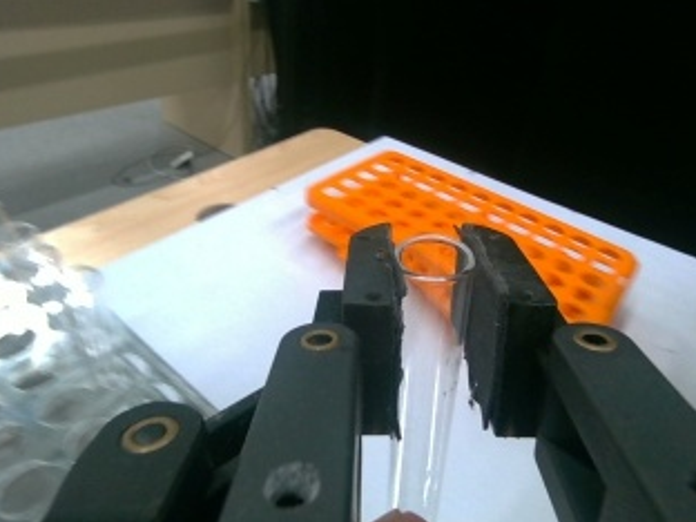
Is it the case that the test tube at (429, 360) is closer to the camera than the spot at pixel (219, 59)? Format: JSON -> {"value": true}
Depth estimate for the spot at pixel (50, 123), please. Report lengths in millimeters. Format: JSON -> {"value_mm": 2143}
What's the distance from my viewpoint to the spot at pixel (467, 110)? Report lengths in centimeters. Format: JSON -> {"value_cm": 119.1}
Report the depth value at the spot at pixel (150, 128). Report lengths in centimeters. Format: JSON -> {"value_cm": 217.2}
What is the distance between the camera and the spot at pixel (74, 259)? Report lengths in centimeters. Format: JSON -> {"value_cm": 40.7}
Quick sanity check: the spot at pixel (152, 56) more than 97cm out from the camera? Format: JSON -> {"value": true}
